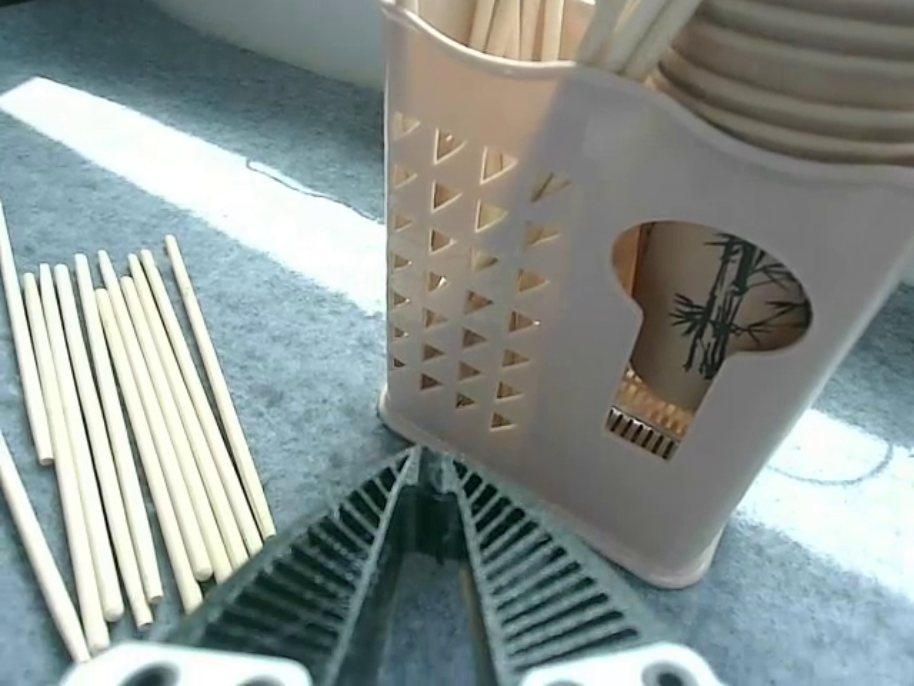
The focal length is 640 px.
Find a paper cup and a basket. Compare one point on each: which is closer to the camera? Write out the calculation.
Paper cup: at (716, 296), depth ~ 15.9 cm
Basket: at (516, 320), depth ~ 19.7 cm
Comparison: 15.9 < 19.7
Closer to the camera: paper cup
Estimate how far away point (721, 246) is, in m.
0.15
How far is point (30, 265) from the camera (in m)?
0.31
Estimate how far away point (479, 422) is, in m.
0.23
